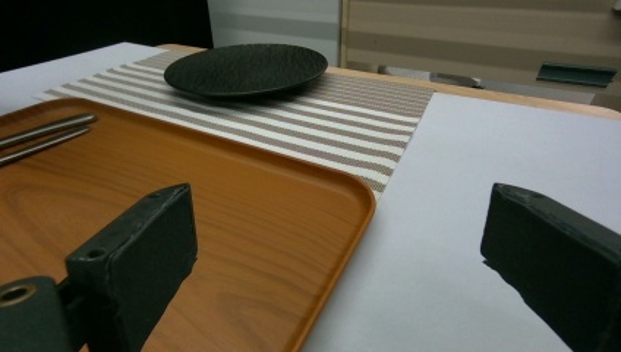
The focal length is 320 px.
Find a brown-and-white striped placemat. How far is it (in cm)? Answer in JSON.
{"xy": [339, 125], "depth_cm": 32.0}
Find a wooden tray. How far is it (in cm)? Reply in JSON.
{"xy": [283, 209], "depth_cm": 21.8}
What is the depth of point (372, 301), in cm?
16.3
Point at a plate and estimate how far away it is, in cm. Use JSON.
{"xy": [245, 69], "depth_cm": 44.3}
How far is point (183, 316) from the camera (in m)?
0.15
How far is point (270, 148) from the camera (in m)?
0.28
